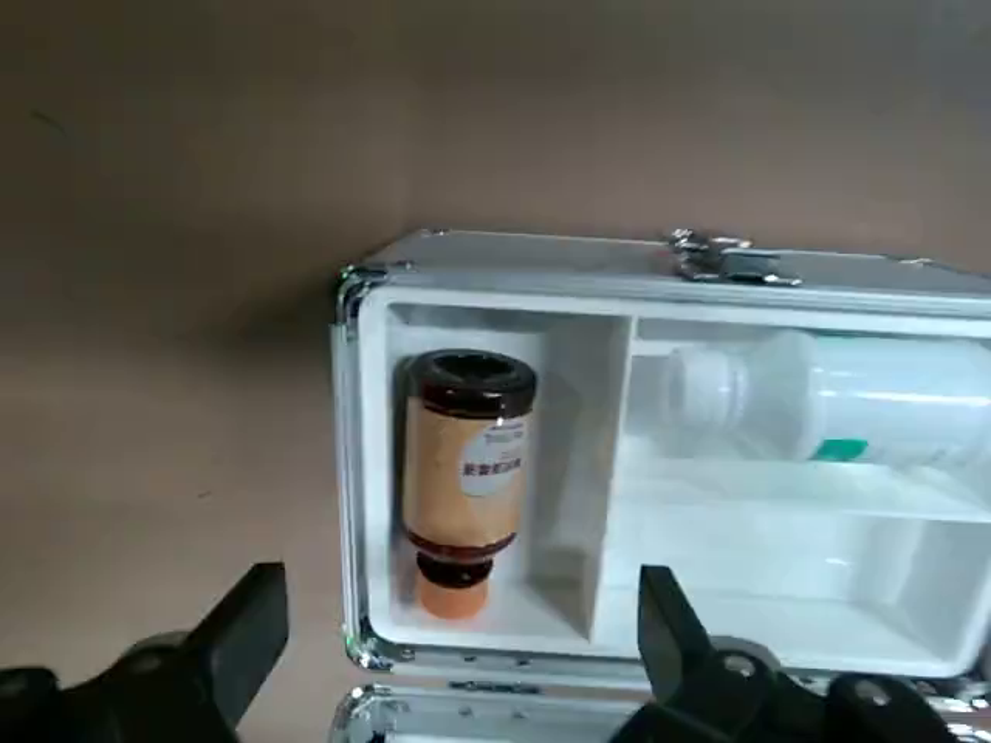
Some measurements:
I'm trying to figure out where the latch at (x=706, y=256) is compared to the tips of the gripper fingers. Can you give me x, y, z in cm? The axes follow the camera: x right, y down, z forward.
7.4, -8.9, 3.2
Starting at the gripper's fingertips, how far do you go along each camera axis (x right, y down, z forward) to get to the tan label? Answer in cm as x, y, z.
-0.2, -2.3, 4.1
